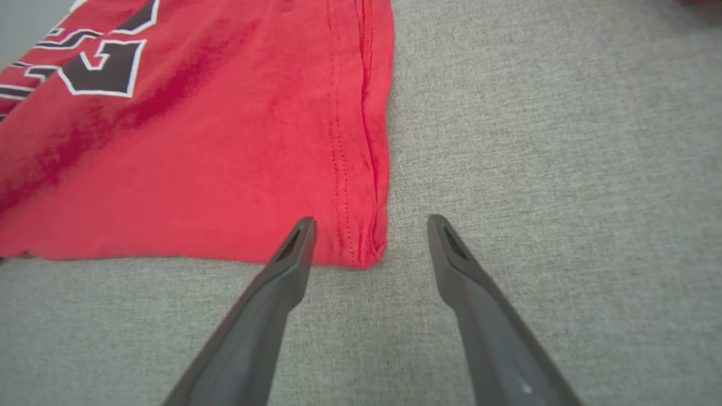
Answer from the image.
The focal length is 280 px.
[request] the depth at point (397,322)? I need it in cm. A rough figure will do.
[reply] 11 centimetres.
[request] Straight-line distance, point (434,286) to point (56,186)? I need it in cm. A rough figure will do.
[reply] 24 centimetres.
[request] Compute the depth of point (56,186) in camera coordinates. I need it in cm. A rough figure will do.
[reply] 17 centimetres.
[request] I'd like the distance from the camera to point (224,235). I need it in cm. A rough figure will do.
[reply] 13 centimetres.
